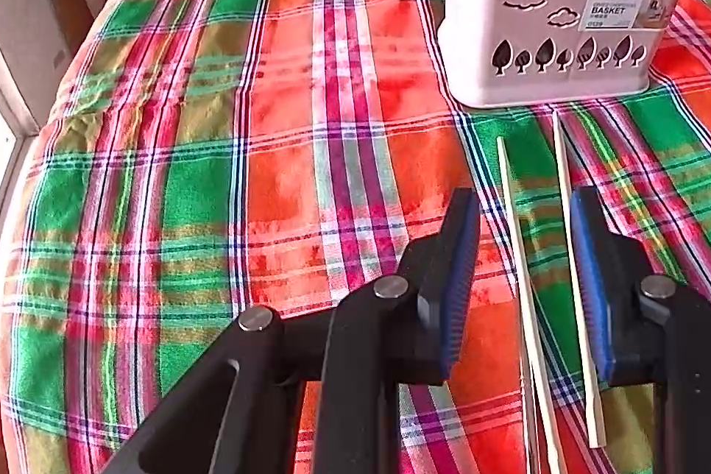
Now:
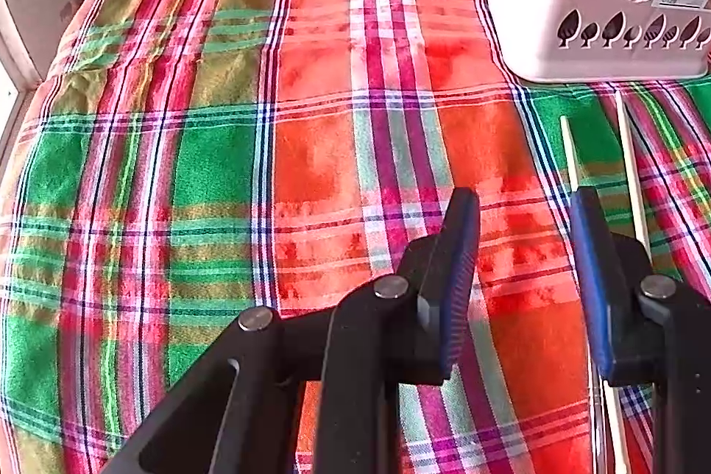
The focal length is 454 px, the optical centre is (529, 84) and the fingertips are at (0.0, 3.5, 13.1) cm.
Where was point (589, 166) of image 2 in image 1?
[524, 181]
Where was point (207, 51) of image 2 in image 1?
[189, 95]
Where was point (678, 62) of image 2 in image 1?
[616, 80]
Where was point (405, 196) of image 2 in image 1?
[357, 212]
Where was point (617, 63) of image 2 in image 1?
[555, 85]
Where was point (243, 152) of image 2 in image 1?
[221, 180]
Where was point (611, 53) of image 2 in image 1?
[547, 76]
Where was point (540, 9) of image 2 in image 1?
[474, 42]
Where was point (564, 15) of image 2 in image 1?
[495, 45]
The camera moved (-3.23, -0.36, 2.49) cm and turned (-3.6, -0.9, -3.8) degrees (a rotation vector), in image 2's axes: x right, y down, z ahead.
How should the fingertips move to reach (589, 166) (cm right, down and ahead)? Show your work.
Match in image 1: (524, 181)
Lens distortion: small
Corrected for the turn = (524, 181) rotated by (3.6, 0.9, 3.8) degrees = (526, 151)
Disparity in x = 526 - 589 = -63 px
Pixels from centre = 526 - 529 = -3 px
Depth = (focal length · move right - pixels from centre · move ahead) / disparity = (454 · (-3.23) - (-3) · 2.49) / (-63) = (-1466.42 - (-7.47)) / (-63) = -1458.95 / (-63) = 23.2 cm
Right of the camera ≈ 3.2 cm
Down from the camera ≈ 4.3 cm
Offset = (right, down, depth) - fingertips = (3.2, 4.3, 23.2) - (0.0, 3.5, 13.1) = (3.2, 0.8, 10.1) cm
Is that point where the fingertips would close? no
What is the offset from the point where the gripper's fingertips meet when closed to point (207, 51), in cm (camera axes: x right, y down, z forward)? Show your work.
Match in image 1: (189, 95)
Lens distortion: too large to triangulate
Estimated depth ≈ 21.8 cm
Right of the camera ≈ -19.0 cm
Down from the camera ≈ -1.9 cm
Offset = (right, down, depth) - fingertips = (-19.0, -1.9, 21.8) - (0.0, 3.5, 13.1) = (-19.0, -5.4, 8.7) cm
Is that point where the fingertips would close? no
